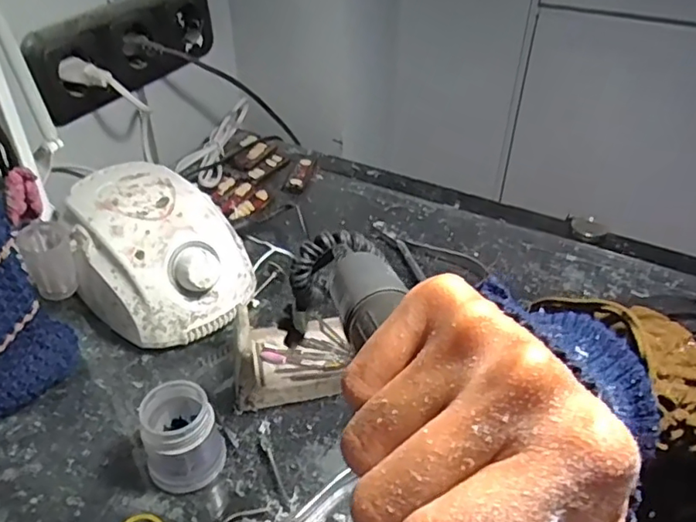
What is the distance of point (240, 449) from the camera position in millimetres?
356

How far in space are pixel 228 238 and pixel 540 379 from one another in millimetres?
333

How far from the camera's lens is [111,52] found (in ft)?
1.742

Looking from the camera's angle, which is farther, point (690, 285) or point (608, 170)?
point (608, 170)

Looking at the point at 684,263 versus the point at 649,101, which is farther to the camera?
the point at 649,101

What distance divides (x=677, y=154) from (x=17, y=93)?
31.87 inches

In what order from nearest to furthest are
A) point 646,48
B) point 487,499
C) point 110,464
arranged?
point 487,499 → point 110,464 → point 646,48

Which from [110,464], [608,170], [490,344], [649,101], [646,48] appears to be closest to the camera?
[490,344]

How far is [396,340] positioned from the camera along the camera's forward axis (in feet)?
0.515

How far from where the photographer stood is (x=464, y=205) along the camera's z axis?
22.43 inches

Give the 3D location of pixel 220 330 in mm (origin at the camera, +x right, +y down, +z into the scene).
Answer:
(-93, 51, 428)

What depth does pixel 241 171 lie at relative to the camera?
0.605 m

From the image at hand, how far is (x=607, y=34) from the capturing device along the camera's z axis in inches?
25.51

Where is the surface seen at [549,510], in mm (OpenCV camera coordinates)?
(41, 51, 119)

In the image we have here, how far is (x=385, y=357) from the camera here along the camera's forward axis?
0.514ft

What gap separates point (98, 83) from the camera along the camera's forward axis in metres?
0.492

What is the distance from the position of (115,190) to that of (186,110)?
248mm

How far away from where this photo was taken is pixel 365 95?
2.788 feet

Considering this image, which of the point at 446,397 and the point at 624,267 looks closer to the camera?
the point at 446,397

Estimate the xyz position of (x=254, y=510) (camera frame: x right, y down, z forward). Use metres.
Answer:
(-0.052, 0.139, 0.325)

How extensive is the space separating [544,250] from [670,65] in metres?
0.331

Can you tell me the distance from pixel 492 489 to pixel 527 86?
772 millimetres

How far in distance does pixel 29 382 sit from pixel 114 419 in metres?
0.058
